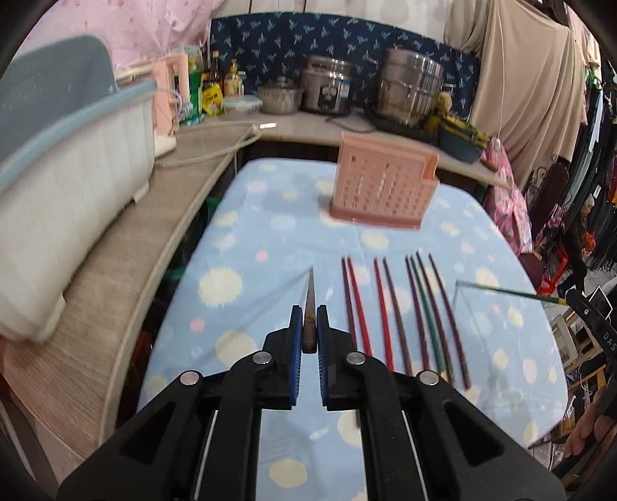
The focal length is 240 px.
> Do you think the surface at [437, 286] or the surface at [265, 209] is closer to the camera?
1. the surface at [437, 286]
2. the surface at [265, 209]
1. the surface at [437, 286]
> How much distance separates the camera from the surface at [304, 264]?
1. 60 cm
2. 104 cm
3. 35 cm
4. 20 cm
3. 35 cm
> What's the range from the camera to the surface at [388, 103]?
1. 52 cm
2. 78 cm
2. 78 cm
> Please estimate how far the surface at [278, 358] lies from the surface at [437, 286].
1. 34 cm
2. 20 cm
1. 34 cm
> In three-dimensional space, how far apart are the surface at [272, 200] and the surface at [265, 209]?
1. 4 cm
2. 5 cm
1. 4 cm
